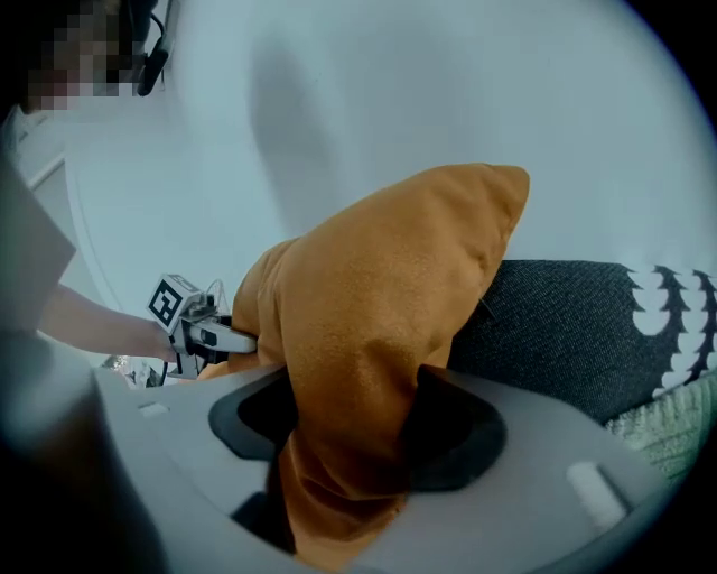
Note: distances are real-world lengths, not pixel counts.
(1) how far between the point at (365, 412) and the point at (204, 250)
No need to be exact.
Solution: 68 inches.
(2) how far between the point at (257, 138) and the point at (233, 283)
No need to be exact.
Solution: 42 inches.
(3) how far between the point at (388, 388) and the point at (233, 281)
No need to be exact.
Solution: 56 inches.
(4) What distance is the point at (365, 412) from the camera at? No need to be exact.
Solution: 3 inches.
